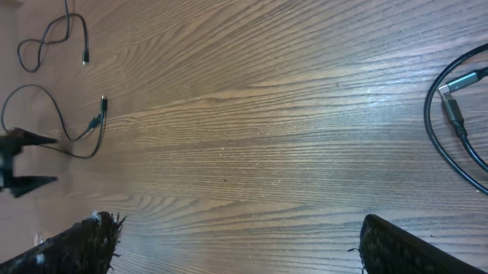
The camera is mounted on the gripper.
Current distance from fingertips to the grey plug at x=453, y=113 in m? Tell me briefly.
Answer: About 0.234 m.
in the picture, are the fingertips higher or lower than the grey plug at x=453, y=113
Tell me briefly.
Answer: In the picture, the fingertips appear lower than the grey plug at x=453, y=113.
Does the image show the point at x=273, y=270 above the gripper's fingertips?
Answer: No.
